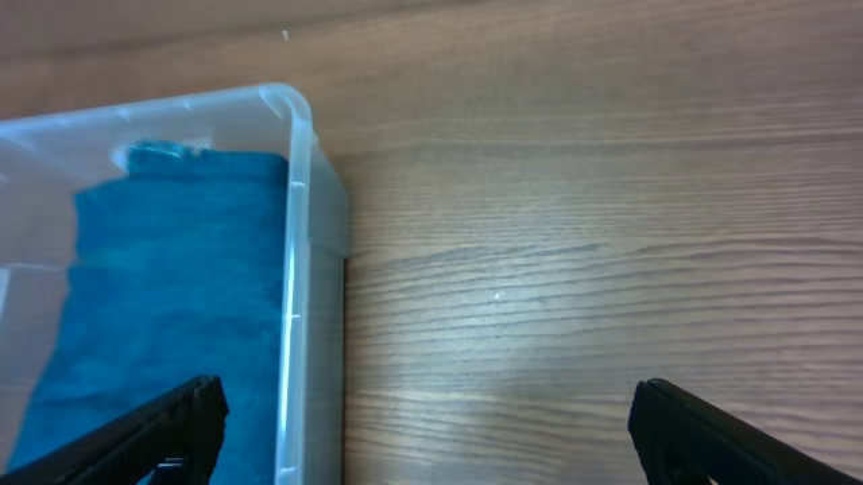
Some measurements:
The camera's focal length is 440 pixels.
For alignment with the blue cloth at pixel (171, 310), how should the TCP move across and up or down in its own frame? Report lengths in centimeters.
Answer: left: 16.6 and down: 8.6
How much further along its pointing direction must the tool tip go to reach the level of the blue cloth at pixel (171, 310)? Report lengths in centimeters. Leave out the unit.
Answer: 16.3
